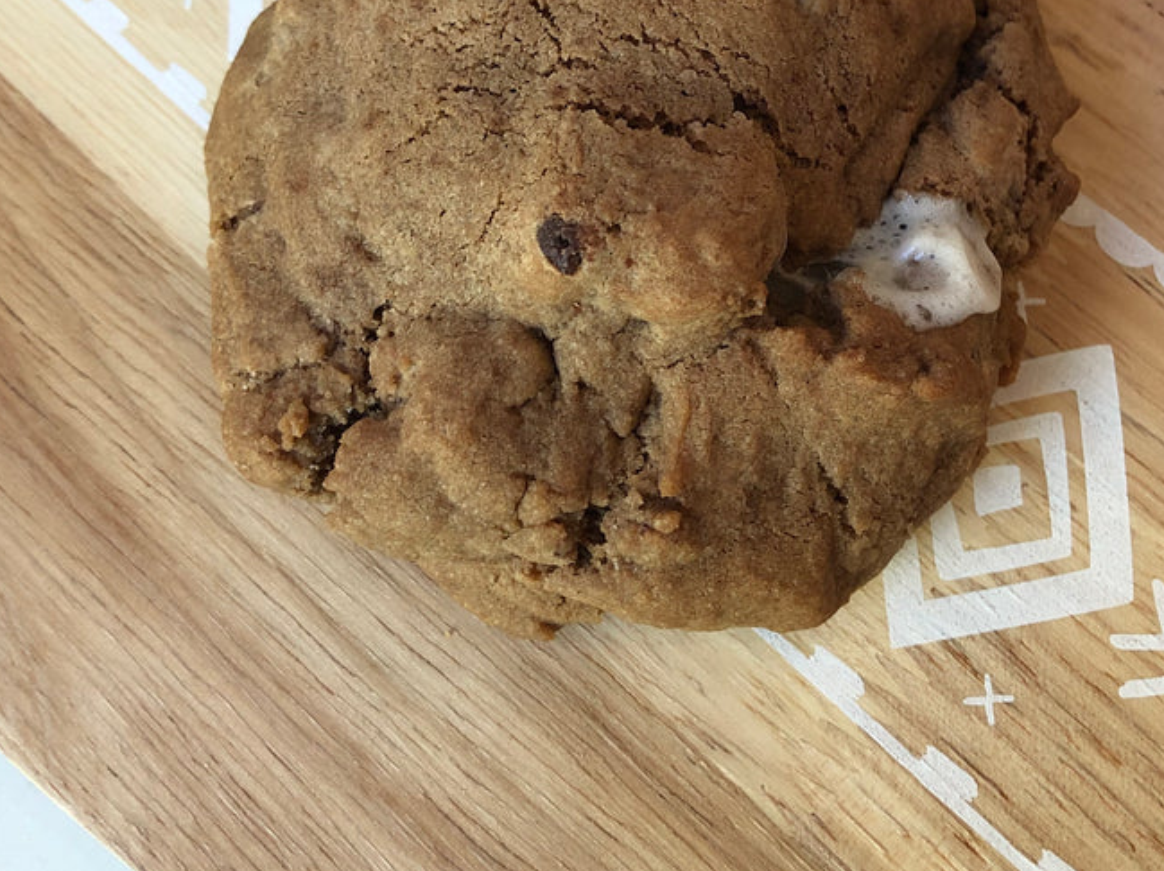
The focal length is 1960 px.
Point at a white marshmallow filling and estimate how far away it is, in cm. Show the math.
Position in the image: (926, 260)
Opposite edges: (858, 232), (999, 294)
Size in the image = √((999 − 858)² + (294 − 232)²) = 154 px
Actual size ≈ 1.7 cm
Distance from the camera = focal length × actual size / size in the image = 1960 × 1.7 / 154 = 21.6 cm
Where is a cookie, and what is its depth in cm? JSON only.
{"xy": [637, 206], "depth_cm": 19.6}
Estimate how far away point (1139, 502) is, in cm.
24.0
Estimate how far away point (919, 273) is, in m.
0.213
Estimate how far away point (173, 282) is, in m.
0.249
